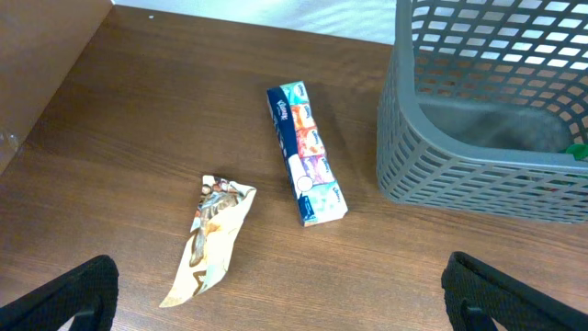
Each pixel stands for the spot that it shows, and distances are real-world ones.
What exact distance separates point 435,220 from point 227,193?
362 mm

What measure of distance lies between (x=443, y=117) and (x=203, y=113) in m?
0.479

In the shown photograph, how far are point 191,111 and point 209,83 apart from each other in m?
0.079

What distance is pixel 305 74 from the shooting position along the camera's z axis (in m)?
0.657

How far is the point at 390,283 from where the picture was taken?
1.574ft

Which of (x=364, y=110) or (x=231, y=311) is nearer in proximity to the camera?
(x=231, y=311)

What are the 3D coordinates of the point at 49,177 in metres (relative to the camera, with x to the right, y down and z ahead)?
(-0.458, 0.022, 0.549)

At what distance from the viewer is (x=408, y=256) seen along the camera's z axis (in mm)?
497

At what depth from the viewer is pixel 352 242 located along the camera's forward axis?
0.506 meters

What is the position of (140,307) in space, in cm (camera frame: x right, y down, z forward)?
(-24.0, 21.8, 45.7)

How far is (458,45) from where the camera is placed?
19.17 inches

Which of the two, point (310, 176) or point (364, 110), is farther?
point (364, 110)

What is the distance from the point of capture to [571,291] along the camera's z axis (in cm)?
47.8

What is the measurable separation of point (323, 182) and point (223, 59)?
0.386 meters

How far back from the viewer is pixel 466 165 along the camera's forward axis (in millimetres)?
304

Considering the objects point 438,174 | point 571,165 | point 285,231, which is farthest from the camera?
point 285,231

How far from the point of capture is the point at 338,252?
1.639 feet
